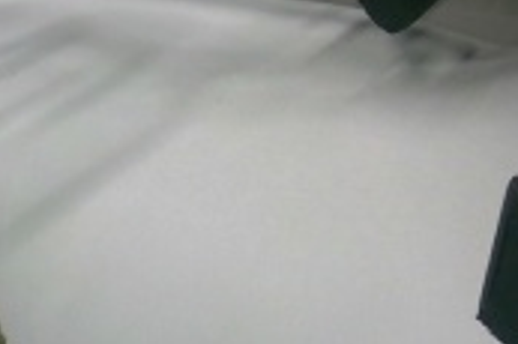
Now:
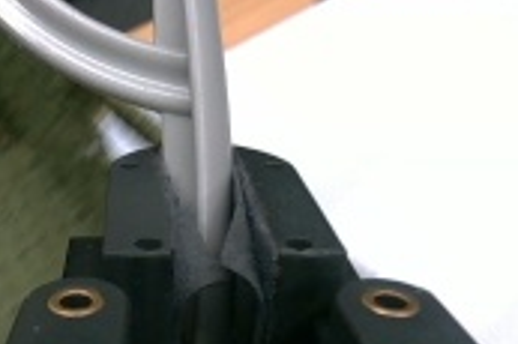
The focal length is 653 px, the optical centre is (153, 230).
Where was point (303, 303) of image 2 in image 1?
on the gripper
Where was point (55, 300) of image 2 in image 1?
on the gripper
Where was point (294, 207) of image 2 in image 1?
on the gripper
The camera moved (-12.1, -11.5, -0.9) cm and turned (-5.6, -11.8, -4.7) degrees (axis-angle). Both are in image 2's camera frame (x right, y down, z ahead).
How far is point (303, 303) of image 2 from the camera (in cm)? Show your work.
In image 1: it moves with the camera, so can't triangulate
Depth by eye ≈ 8.4 cm
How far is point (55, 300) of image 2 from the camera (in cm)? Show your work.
In image 1: it moves with the camera, so can't triangulate
Depth by eye ≈ 7.7 cm
